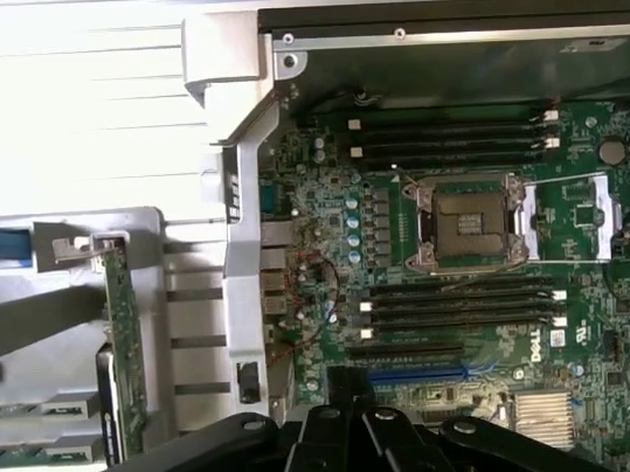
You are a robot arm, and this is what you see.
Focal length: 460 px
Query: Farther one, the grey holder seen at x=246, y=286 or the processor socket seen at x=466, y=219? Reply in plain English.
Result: Between the processor socket seen at x=466, y=219 and the grey holder seen at x=246, y=286, the one that lies farther from the camera is the processor socket.
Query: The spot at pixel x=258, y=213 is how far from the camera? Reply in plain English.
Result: The spot at pixel x=258, y=213 is at a depth of 22.7 centimetres.
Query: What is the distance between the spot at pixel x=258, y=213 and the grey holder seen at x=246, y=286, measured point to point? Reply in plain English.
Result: From the spot at pixel x=258, y=213 to the grey holder seen at x=246, y=286 it is 3.9 centimetres.
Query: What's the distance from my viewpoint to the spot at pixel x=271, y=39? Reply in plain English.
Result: The camera depth at the spot at pixel x=271, y=39 is 21.2 centimetres.
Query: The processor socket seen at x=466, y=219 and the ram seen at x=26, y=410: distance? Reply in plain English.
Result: In the real scene, the processor socket seen at x=466, y=219 and the ram seen at x=26, y=410 are separated by 38.3 centimetres, point to point.
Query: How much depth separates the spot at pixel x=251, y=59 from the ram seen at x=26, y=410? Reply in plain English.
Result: The range offset of the ram seen at x=26, y=410 beyond the spot at pixel x=251, y=59 is 14.7 centimetres.
